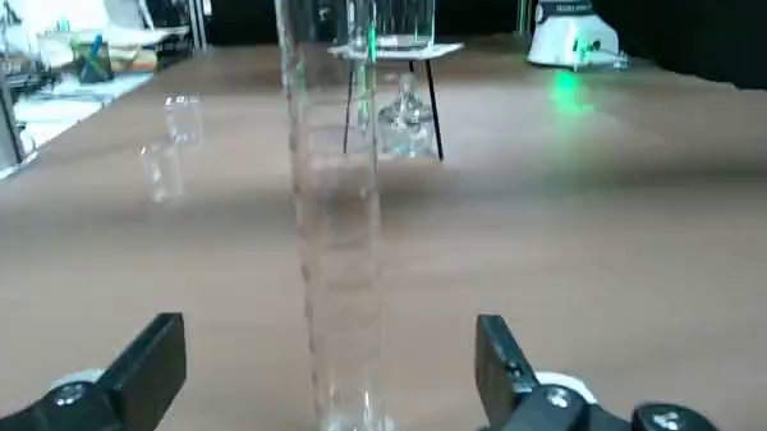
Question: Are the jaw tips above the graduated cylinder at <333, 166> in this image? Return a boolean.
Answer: False.

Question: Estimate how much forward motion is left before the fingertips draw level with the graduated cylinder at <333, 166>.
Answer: Looking down the gripper's axis, the fingertips are behind the graduated cylinder at <333, 166> by 15 millimeters.

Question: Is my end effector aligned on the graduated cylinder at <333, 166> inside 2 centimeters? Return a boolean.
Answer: False

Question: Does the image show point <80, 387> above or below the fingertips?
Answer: Point <80, 387> appears below the fingertips in the image.

